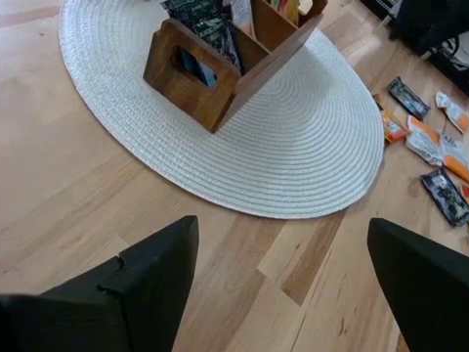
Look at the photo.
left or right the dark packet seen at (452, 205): right
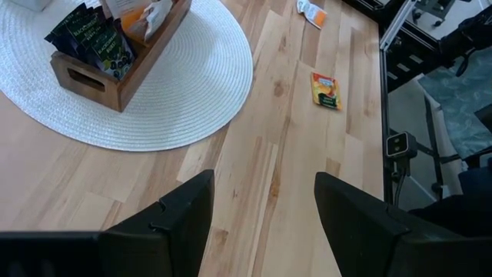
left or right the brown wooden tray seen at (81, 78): left
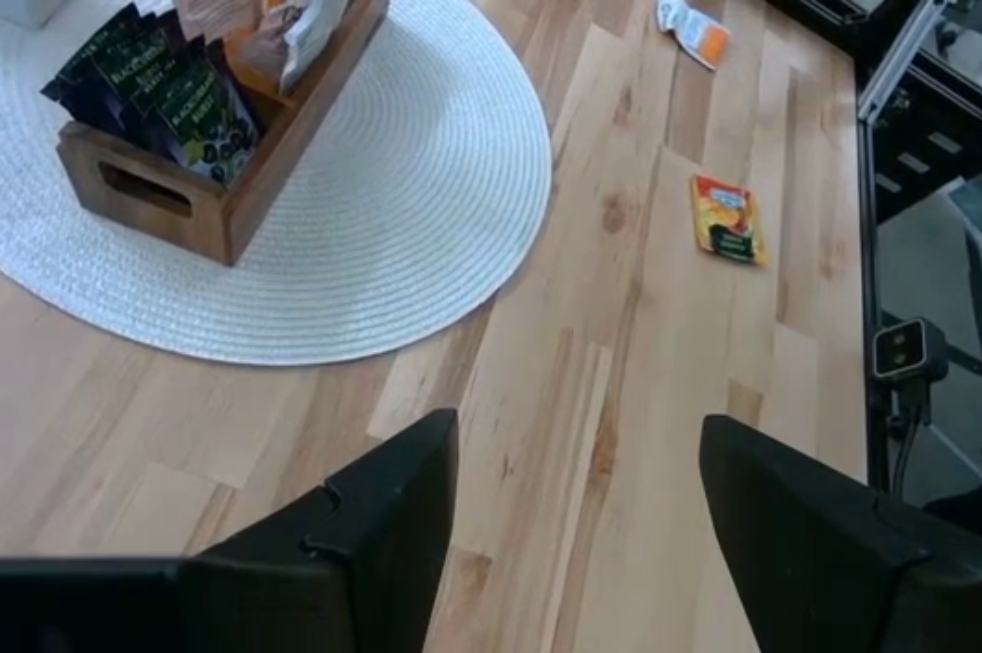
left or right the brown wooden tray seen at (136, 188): left
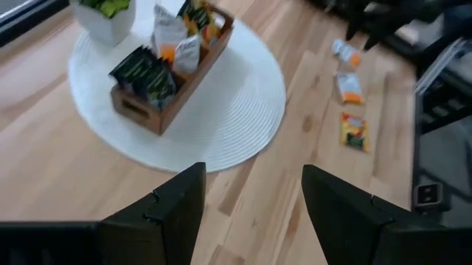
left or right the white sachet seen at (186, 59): left
